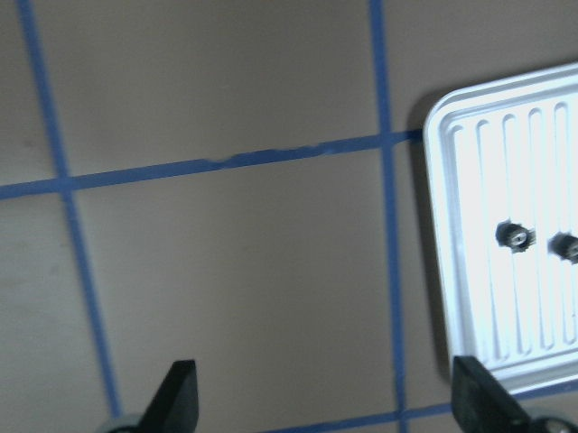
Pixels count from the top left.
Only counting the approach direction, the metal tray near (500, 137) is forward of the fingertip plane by 16.7 centimeters.
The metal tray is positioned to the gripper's right.
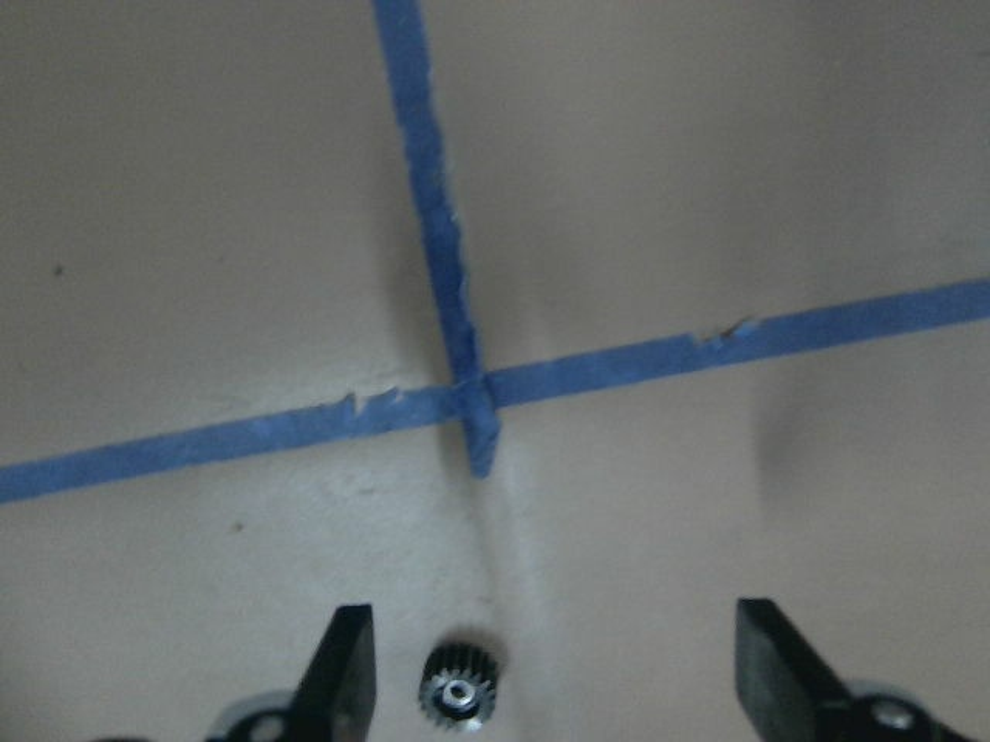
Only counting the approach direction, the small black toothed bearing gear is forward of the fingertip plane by 3.6 centimeters.
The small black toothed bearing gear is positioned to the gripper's left.
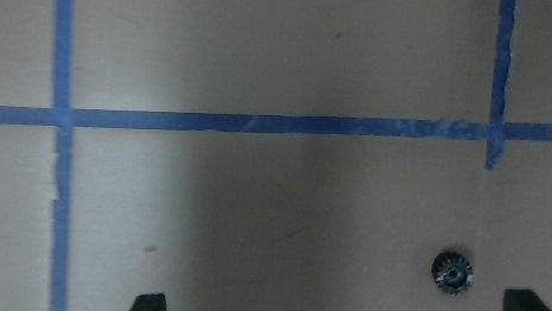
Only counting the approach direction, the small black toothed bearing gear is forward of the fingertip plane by 15.0 centimeters.
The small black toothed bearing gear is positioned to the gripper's right.
